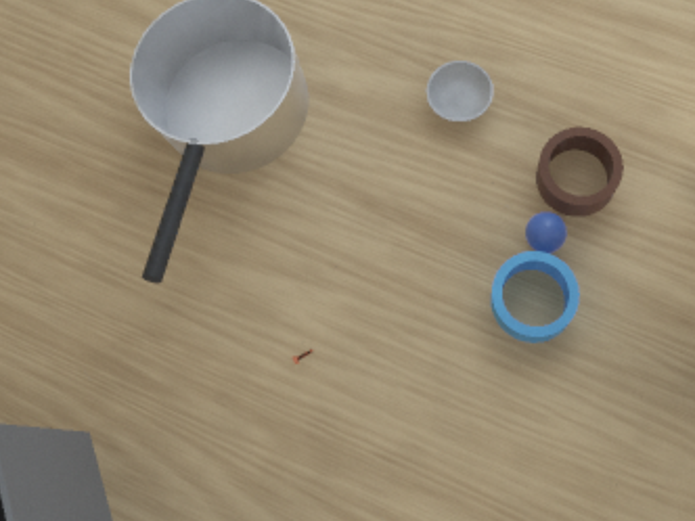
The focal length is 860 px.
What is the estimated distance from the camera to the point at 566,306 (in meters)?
0.980

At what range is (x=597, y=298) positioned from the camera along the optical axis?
1.006 meters

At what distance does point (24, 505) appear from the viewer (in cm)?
84.4

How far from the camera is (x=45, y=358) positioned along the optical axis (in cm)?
108.0

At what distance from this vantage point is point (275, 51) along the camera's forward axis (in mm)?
1132

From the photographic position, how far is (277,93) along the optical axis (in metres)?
1.117

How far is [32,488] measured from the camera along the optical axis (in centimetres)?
87.0

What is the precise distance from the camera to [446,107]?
1.081 meters

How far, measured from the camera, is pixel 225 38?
3.735ft
